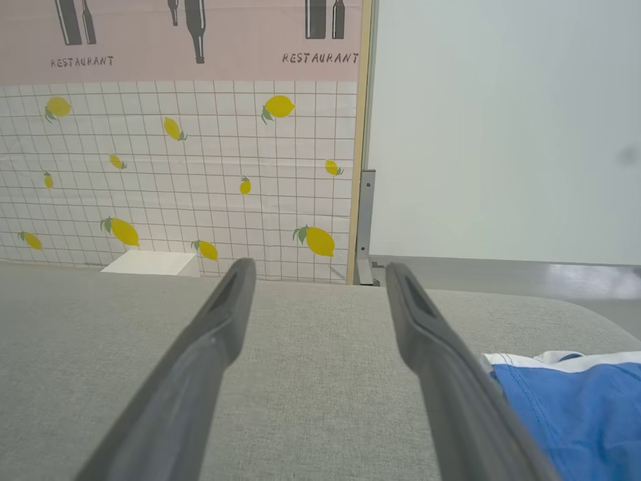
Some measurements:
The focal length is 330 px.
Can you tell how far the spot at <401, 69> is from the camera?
Approx. 87.2 centimeters
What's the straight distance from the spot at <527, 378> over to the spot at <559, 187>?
Approx. 94.8 centimeters
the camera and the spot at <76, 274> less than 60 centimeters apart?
Yes
